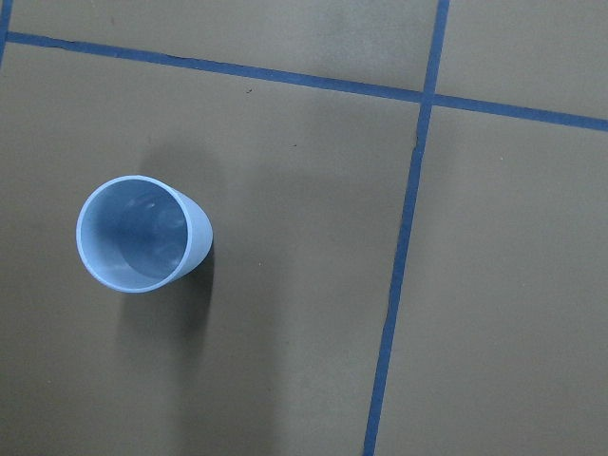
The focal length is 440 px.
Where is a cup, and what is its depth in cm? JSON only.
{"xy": [144, 235], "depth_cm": 37.7}
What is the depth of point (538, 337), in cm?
38.1
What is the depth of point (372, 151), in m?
0.391
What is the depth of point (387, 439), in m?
0.384
